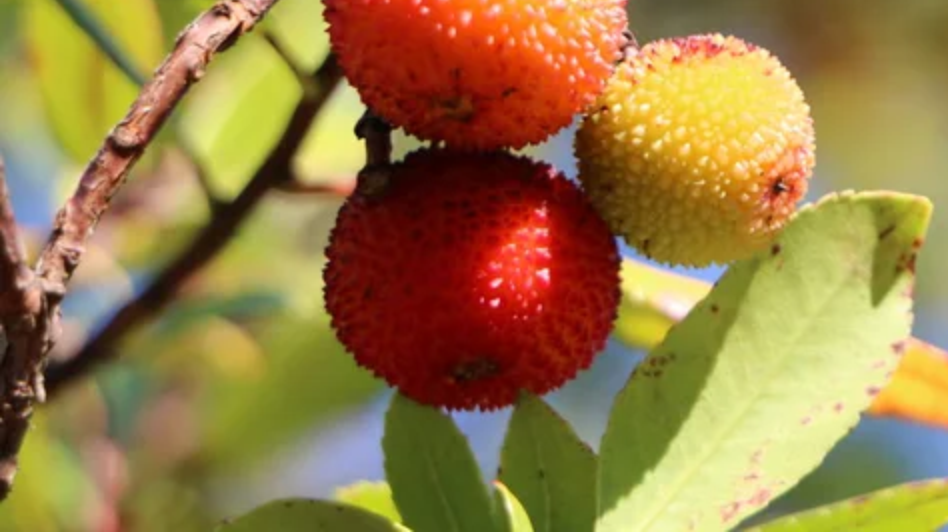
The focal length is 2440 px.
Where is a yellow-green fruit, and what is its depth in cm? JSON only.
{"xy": [697, 151], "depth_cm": 17.3}
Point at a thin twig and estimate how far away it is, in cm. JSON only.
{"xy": [203, 239], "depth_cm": 18.8}
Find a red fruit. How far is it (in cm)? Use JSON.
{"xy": [477, 5], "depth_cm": 16.2}
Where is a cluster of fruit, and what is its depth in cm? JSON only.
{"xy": [497, 81], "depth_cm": 16.3}
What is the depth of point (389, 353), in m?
0.168
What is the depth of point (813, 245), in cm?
16.8
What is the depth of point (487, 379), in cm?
16.9
